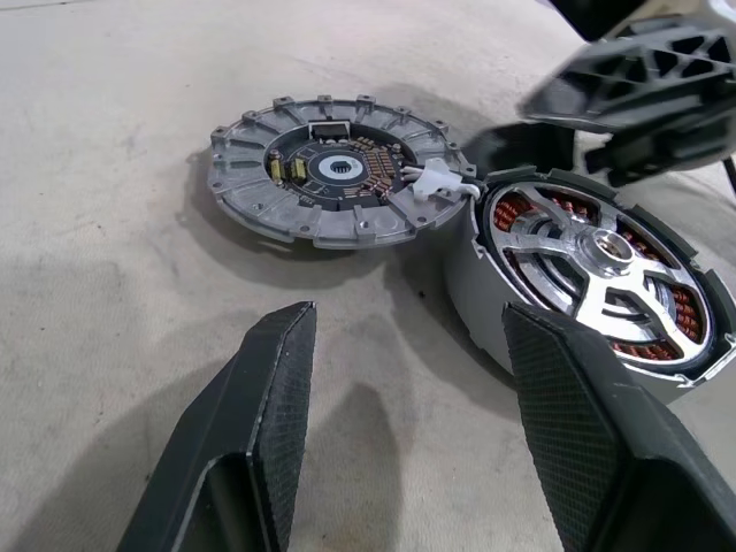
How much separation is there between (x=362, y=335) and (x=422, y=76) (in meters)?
0.209

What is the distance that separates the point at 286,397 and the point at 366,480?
0.141 feet

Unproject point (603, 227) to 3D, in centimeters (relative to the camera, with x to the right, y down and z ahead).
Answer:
(8.1, -1.7, 15.6)

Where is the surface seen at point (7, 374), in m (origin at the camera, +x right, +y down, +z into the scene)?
(-0.087, 0.023, 0.106)

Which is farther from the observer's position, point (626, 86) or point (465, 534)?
point (626, 86)

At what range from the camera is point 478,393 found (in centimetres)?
13.3

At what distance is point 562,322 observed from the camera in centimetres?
8.3

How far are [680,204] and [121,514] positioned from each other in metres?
0.301

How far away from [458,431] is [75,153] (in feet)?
0.537

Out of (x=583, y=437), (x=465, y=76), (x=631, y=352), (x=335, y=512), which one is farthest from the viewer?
(x=465, y=76)

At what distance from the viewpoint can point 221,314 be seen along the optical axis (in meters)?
0.132

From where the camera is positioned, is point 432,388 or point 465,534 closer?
point 465,534

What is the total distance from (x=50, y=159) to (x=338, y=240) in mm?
112

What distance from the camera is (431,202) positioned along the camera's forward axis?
151mm

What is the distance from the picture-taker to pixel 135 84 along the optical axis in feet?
0.657

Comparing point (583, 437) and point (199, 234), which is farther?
point (199, 234)

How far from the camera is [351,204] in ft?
0.491

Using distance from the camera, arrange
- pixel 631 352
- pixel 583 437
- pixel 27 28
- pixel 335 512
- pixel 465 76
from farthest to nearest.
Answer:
pixel 465 76
pixel 27 28
pixel 631 352
pixel 335 512
pixel 583 437

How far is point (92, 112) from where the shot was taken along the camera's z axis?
0.180 metres

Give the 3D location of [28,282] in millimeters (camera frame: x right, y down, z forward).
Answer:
(-96, 2, 124)

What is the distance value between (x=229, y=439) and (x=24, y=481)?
64mm

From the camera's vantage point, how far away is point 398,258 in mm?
168

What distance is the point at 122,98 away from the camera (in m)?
0.191
